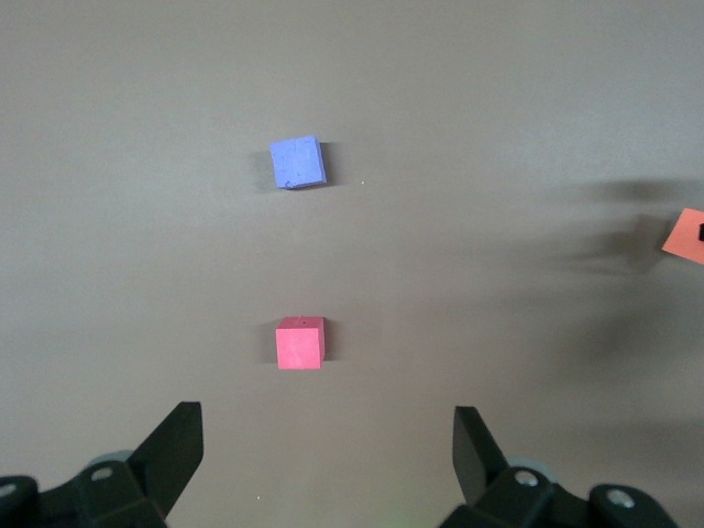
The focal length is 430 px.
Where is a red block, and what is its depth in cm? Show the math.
Position in the image: (299, 342)
Edge pixels: (300, 317), (300, 369)
Apparent size = 369 - 317 = 52 px
Physical size ≈ 7.4 cm
Depth = focal length × physical size / apparent size = 430 × 7.4 / 52 = 61.2 cm
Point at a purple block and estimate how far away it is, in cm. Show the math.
Position in the image: (298, 164)
Edge pixels: (294, 137), (302, 188)
Apparent size = √((302 - 294)² + (188 - 137)²) = 52 px
Physical size ≈ 6.6 cm
Depth = focal length × physical size / apparent size = 430 × 6.6 / 52 = 54.6 cm
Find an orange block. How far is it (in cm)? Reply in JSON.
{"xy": [684, 235], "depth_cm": 56.2}
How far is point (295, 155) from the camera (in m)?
0.555
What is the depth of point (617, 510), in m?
0.092
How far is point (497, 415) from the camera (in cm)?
66.0
